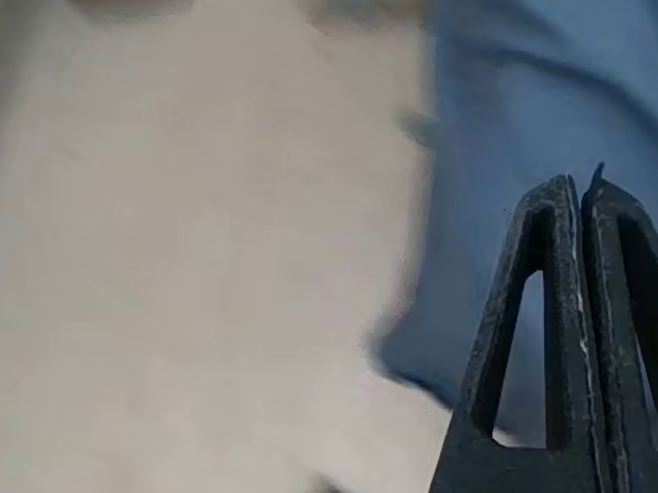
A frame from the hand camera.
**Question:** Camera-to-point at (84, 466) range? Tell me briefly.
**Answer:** I'd estimate 99.5 cm.

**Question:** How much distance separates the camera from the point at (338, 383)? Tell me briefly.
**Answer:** Estimated at 99.1 cm.

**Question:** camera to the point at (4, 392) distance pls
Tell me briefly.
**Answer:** About 103.9 cm.

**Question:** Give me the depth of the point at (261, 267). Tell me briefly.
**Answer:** It's 106.2 cm away.

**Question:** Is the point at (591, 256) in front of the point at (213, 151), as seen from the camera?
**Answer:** yes

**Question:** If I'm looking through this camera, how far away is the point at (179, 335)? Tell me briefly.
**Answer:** The point at (179, 335) sits about 104.2 cm away.

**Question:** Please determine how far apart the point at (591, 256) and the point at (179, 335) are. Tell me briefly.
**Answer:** My estimate is 96.4 cm.

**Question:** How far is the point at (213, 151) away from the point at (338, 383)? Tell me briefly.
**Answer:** Somewhere around 36.5 cm.

